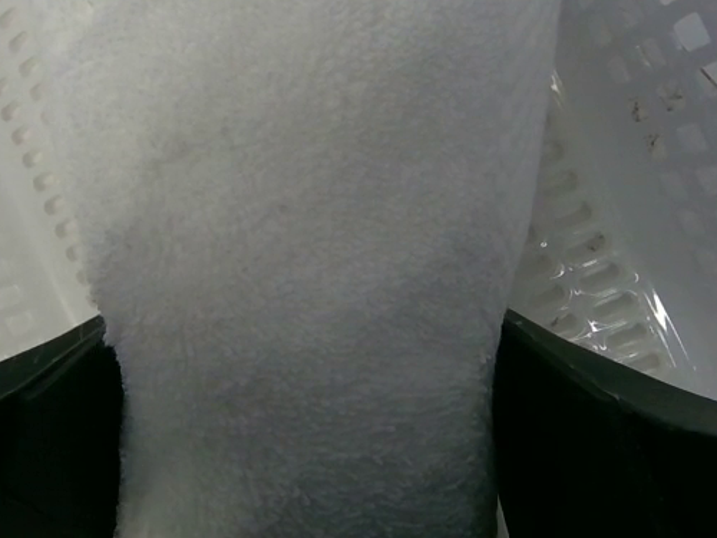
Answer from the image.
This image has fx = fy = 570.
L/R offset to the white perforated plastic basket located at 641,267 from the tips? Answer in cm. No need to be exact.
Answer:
Right by 9 cm.
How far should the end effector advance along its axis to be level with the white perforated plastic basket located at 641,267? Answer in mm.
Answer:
12 mm.
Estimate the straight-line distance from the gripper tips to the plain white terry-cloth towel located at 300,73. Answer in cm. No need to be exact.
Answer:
7 cm.
